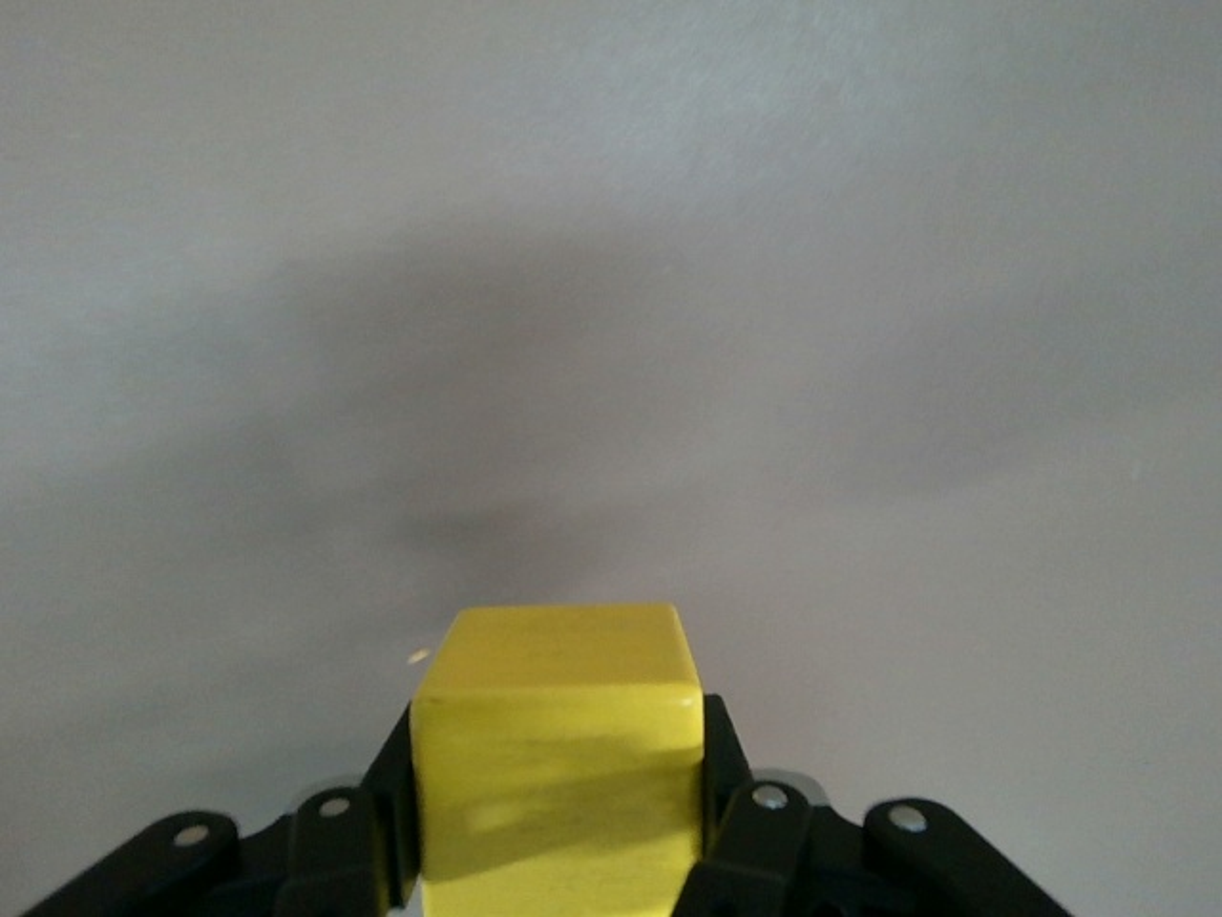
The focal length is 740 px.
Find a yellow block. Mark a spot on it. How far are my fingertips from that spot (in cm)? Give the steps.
Where the fingertips would meet: pixel (567, 730), depth ≈ 16.4 cm
Yellow block: pixel (558, 717), depth ≈ 12.6 cm
Ahead = object depth - fingertip depth = 12.6 - 16.4 = -3.8 cm
Right of the fingertips ≈ 0.1 cm
Down from the fingertips ≈ -1.6 cm
Straight-line distance = sqrt(ahead^2 + right^2 + down^2) = sqrt((-3.8)^2 + 0.1^2 + (-1.6)^2) = 4.1 cm
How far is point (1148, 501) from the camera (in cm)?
30.3
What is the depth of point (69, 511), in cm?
29.4
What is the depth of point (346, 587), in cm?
30.9
